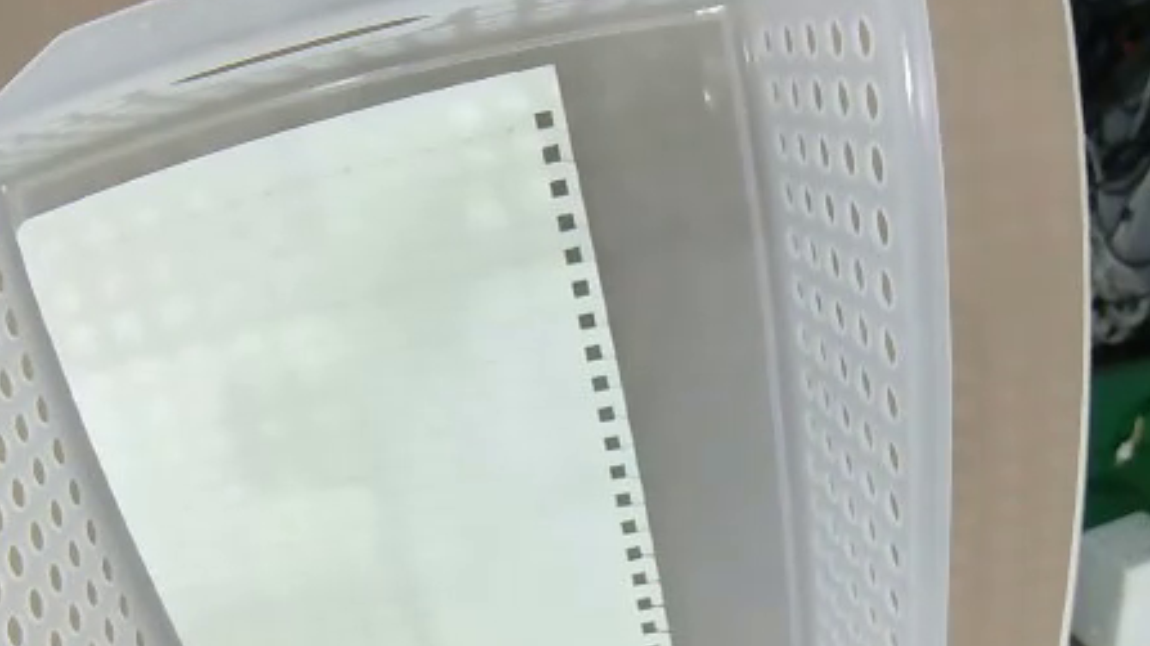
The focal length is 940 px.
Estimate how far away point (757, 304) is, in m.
0.232
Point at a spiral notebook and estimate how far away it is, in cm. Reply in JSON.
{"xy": [328, 328], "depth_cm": 22.5}
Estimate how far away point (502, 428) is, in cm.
24.0
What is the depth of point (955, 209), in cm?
22.5
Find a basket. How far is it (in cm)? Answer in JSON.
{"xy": [739, 57], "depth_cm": 20.4}
